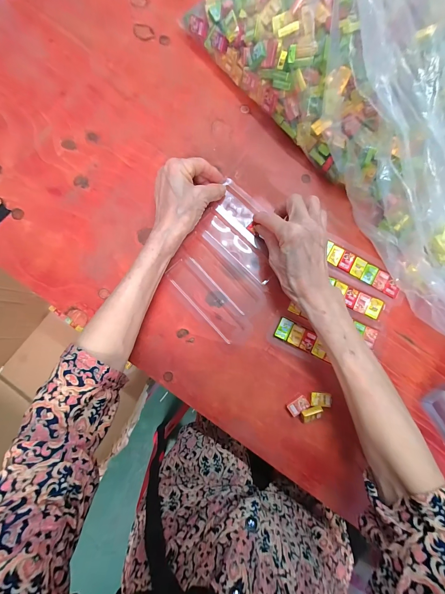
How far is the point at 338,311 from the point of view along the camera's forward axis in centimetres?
27.1

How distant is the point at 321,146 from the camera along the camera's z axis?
330 mm

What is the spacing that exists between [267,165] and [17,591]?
45.4 centimetres

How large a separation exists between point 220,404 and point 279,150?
1.160 feet

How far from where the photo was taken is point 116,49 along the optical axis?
0.36 m

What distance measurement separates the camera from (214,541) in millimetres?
306

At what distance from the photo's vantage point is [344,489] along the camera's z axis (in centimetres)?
30.7

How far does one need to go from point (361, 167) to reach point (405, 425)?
0.30 m

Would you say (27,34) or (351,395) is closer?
(351,395)

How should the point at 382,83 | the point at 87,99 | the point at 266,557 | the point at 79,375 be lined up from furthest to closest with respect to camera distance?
the point at 87,99
the point at 266,557
the point at 382,83
the point at 79,375

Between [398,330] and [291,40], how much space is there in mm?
393

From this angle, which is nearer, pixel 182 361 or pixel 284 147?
pixel 182 361

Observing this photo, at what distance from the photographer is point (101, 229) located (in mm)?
333

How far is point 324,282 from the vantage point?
275mm

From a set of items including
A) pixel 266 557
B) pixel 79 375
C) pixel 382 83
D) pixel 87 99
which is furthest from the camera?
pixel 87 99

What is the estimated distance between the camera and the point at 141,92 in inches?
14.12

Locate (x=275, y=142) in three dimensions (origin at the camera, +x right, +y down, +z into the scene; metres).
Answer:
(0.074, -0.218, 0.352)

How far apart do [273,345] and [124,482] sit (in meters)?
1.03

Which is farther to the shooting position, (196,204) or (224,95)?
(224,95)

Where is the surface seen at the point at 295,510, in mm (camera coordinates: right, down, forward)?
(114, 332, 387)

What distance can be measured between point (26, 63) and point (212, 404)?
0.54 metres

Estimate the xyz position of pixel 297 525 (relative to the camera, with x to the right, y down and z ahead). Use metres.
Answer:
(0.111, 0.340, 0.369)

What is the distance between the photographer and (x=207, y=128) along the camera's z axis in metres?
0.36
